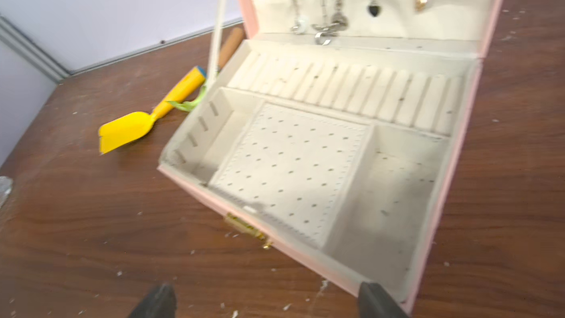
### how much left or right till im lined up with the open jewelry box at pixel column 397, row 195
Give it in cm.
right 12.0cm

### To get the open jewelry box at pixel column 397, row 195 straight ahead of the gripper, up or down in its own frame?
down

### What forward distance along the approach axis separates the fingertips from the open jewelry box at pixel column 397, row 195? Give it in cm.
12.1cm

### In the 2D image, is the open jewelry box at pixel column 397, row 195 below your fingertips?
no

